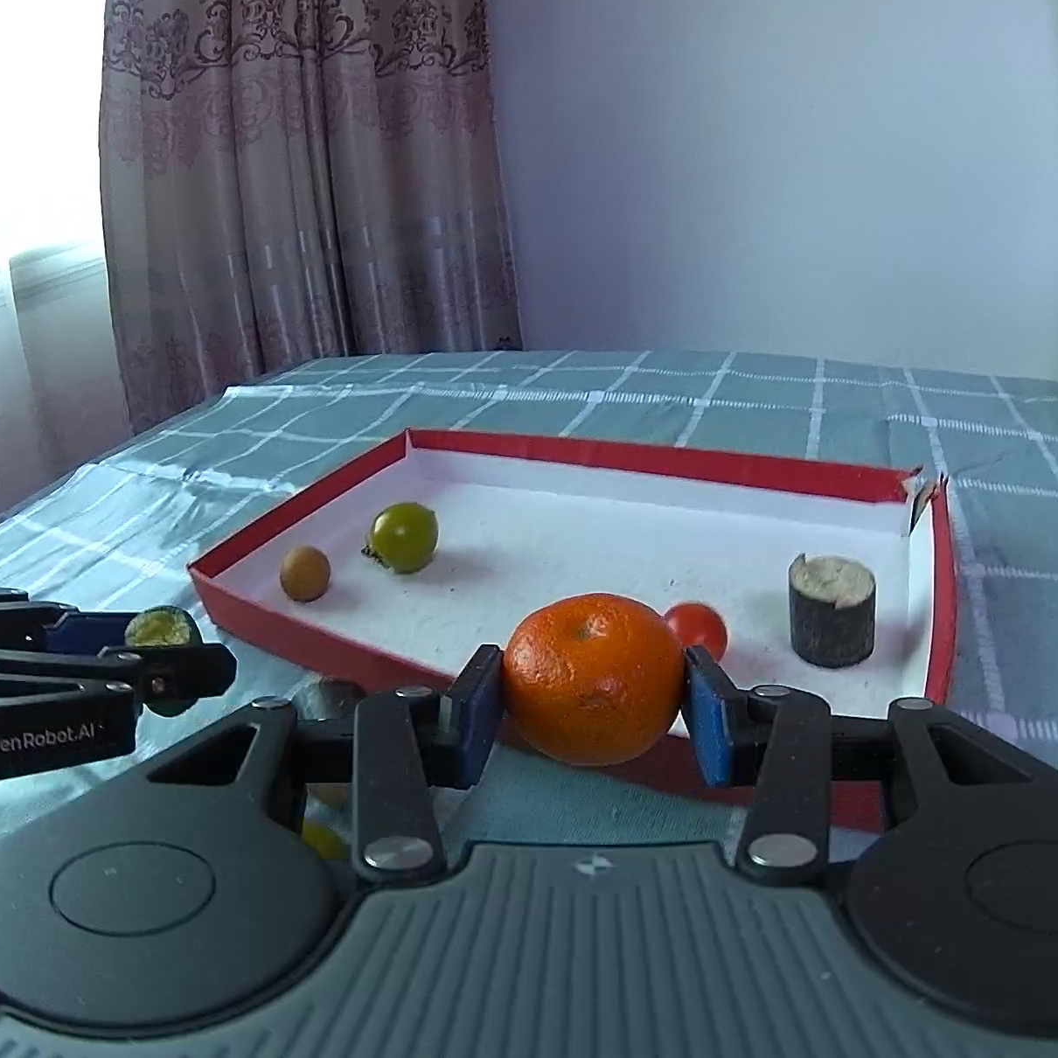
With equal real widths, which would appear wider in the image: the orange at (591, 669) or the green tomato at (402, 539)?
the orange
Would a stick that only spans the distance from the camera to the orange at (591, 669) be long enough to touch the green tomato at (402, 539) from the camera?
no
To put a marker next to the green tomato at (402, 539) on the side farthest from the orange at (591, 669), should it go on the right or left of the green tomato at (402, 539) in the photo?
left
